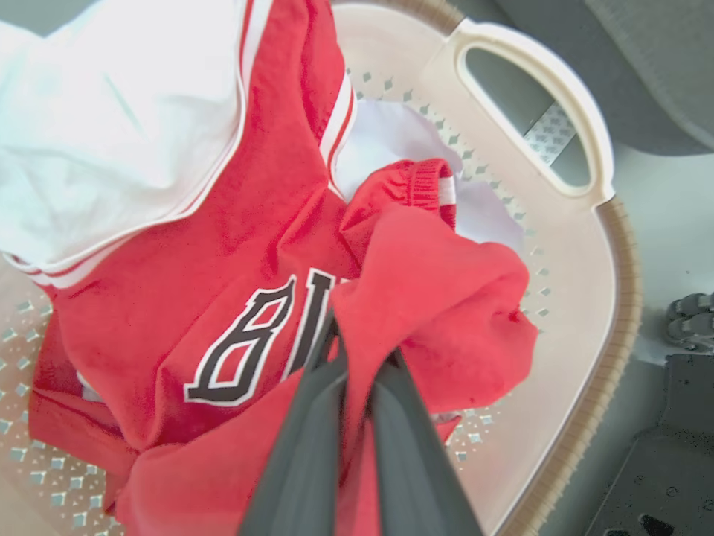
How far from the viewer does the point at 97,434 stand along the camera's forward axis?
164 mm

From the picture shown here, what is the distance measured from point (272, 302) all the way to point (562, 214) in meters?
0.15

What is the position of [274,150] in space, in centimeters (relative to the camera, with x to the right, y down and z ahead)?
(-3.6, -5.1, 15.7)

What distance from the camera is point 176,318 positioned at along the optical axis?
6.31 inches

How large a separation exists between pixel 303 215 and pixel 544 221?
130 mm

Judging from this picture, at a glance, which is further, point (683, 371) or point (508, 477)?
point (683, 371)

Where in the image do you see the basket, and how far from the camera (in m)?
[604,313], 0.176 m

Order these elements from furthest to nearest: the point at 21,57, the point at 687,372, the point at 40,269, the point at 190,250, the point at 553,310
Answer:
the point at 687,372 → the point at 553,310 → the point at 190,250 → the point at 40,269 → the point at 21,57

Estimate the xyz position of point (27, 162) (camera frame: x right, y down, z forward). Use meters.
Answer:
(-0.107, -0.034, 0.112)

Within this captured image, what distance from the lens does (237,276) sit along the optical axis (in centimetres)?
16.8

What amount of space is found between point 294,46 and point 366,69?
0.241 ft

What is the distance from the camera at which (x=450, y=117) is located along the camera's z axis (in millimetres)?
203

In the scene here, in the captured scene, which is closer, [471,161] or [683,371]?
[471,161]

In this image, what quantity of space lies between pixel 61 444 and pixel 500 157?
0.27 metres

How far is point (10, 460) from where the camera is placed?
0.470ft

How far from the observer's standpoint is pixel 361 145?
0.741ft

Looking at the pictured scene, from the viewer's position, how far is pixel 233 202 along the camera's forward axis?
161 millimetres

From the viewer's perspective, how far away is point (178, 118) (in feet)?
0.41
